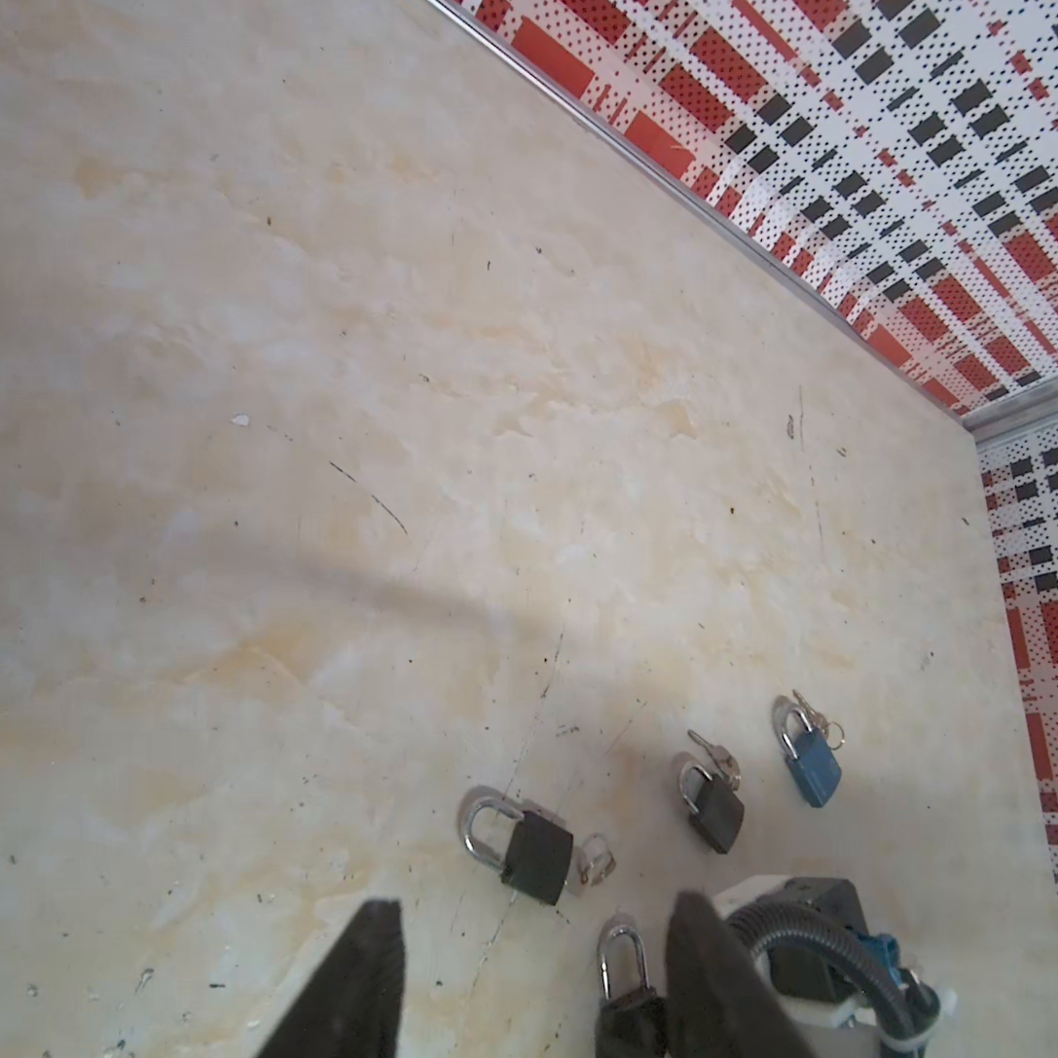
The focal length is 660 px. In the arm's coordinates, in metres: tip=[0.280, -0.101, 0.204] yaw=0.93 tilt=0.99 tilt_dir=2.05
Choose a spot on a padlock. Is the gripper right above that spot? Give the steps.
Padlock: pixel (808, 752)
Spot straight below the gripper: (235, 886)
Gap right in the image ≈ 0.348 m
Gap up in the image ≈ 0.067 m
Image right, in the arm's axes = (cos(yaw), sin(yaw)) = (cos(0.93), sin(0.93)) = (0.598, 0.802)
Image up, in the arm's axes = (-sin(yaw), cos(yaw)) = (-0.802, 0.598)
Move = gap right × image right + gap up × image up = 0.348 × (0.598, 0.802) + 0.067 × (-0.802, 0.598) = (0.154, 0.319) m
Goal = tip + move = (0.280, -0.101) + (0.154, 0.319) = (0.434, 0.218) m
Length of the move = √(0.154² + 0.319²) = 0.354 m
Lined up (within 0.02 m)? 0.354 ≥ 0.02, so no
